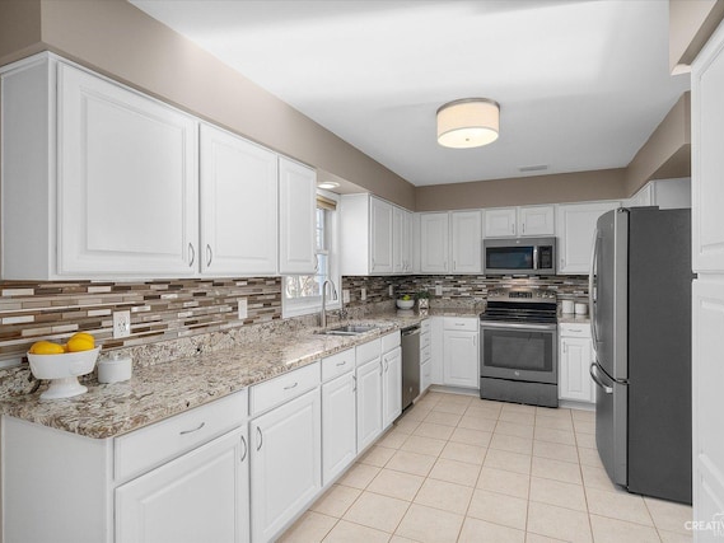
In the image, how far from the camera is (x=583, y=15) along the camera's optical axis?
1685mm

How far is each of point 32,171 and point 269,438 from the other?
144 cm

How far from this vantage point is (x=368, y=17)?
1710 mm

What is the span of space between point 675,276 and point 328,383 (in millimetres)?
2170

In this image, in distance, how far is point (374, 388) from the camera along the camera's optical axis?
313 cm

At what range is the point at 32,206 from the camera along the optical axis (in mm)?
1467

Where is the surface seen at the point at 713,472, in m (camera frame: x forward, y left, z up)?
(1.22, -1.08, -0.62)

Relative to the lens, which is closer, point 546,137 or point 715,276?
point 715,276

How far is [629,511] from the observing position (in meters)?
2.30

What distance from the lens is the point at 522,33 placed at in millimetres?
1820

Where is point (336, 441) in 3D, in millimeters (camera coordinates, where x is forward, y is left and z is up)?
(2564, 159, -1078)

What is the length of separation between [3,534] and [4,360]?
65cm

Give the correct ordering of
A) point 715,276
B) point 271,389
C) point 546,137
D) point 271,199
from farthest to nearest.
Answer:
point 546,137 > point 271,199 > point 271,389 > point 715,276

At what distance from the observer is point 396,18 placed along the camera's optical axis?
5.63 ft

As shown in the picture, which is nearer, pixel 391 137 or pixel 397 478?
pixel 397 478

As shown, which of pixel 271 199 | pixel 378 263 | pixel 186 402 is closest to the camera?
pixel 186 402

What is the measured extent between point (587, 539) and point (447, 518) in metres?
0.72

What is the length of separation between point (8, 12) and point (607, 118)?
328 centimetres

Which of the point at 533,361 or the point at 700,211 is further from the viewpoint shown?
the point at 533,361

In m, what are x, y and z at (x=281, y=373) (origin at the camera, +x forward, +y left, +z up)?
(2.04, 0.40, -0.51)

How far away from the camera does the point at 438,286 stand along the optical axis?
5.33m

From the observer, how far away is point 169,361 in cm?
212

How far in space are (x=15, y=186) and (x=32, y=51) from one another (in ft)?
1.55
